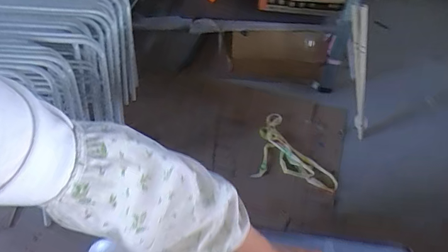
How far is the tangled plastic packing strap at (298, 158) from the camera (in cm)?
149.5
